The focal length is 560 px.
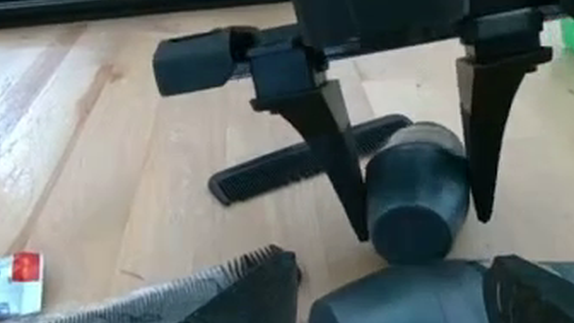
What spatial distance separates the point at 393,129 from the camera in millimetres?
334

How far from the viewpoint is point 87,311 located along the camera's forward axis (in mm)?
226

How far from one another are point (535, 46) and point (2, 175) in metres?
0.284

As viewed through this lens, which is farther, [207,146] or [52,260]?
[207,146]

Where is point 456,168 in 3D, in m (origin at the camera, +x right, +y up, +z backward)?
(0.066, -0.003, -0.215)

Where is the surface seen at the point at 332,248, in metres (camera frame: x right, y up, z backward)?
(0.021, -0.039, -0.249)

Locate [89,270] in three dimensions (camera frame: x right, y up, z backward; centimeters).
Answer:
(-8.6, -4.8, -25.2)

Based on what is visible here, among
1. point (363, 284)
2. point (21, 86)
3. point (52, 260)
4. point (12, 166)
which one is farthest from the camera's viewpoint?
point (21, 86)

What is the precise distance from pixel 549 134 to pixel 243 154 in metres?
0.179

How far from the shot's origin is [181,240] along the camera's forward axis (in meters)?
0.265

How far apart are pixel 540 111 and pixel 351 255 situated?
7.03 inches

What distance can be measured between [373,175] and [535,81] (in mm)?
219

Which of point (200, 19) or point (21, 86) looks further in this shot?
point (200, 19)

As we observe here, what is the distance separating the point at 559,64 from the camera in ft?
1.315

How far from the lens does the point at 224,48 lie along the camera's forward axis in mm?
208

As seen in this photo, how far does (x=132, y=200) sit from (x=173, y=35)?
25.1 cm

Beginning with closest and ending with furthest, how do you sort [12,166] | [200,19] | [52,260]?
[52,260] → [12,166] → [200,19]

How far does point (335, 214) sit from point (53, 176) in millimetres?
161

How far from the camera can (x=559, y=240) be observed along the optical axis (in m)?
0.242

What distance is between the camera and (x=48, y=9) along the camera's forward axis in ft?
1.810

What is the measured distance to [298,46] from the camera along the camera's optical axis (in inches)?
8.08

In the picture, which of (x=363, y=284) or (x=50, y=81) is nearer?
(x=363, y=284)

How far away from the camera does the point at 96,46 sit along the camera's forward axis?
493mm
